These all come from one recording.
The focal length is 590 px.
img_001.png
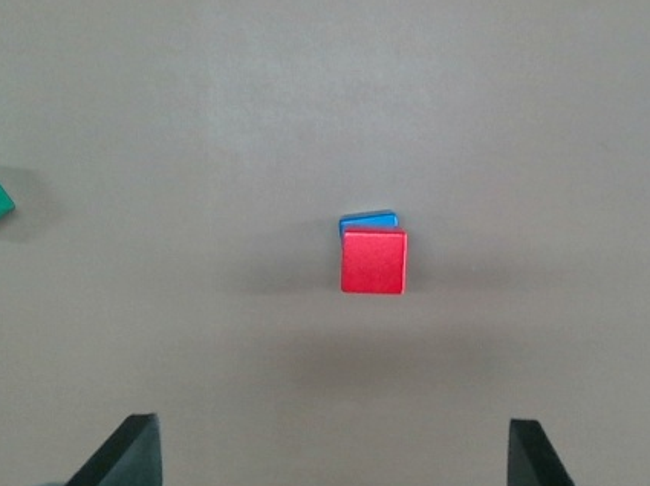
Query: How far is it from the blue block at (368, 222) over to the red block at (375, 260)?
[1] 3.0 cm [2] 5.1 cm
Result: 2
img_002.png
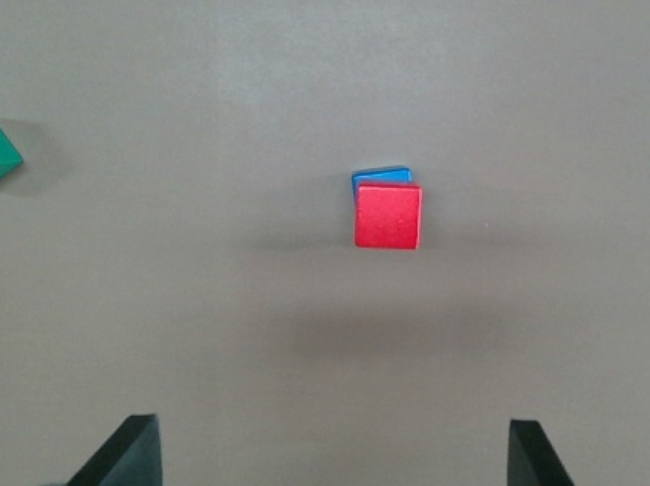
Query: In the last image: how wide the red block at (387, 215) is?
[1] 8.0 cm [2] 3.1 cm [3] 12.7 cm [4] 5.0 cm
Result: 4
